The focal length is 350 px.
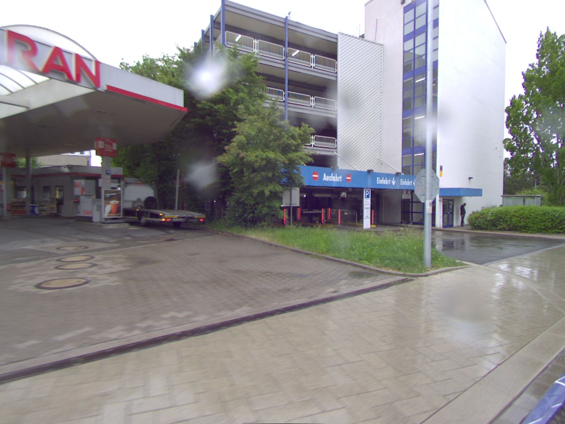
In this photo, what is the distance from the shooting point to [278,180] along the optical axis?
15.5 metres

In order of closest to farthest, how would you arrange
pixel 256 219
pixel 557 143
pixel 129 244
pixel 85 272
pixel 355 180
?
pixel 85 272 < pixel 129 244 < pixel 256 219 < pixel 355 180 < pixel 557 143

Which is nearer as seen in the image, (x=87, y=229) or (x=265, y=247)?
(x=265, y=247)

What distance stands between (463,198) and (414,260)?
23641 millimetres

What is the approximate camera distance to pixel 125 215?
1872 centimetres

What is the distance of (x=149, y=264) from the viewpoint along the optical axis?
7.73m

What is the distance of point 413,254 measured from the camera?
8344mm

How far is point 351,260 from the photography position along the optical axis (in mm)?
8325

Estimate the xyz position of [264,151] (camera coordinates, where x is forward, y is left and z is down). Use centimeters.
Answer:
(1367, 70, -227)

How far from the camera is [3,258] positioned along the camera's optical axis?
8113 millimetres

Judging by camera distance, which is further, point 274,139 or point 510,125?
point 510,125

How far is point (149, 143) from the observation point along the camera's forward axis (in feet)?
79.8

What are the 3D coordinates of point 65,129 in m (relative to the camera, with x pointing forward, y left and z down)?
(17.61, 10.87, -3.98)

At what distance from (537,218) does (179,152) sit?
69.3 feet

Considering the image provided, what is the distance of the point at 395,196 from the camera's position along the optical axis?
29865mm

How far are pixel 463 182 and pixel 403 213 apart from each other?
6.19 metres

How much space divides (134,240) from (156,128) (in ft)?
25.5

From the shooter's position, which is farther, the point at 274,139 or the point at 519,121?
the point at 519,121

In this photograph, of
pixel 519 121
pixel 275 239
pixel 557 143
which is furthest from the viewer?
pixel 519 121

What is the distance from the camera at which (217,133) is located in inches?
746

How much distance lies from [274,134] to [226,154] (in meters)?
2.16

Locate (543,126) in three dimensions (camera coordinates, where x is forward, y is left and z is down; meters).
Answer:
(25.23, -18.97, -5.95)

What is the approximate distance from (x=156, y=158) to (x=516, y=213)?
77.3 feet
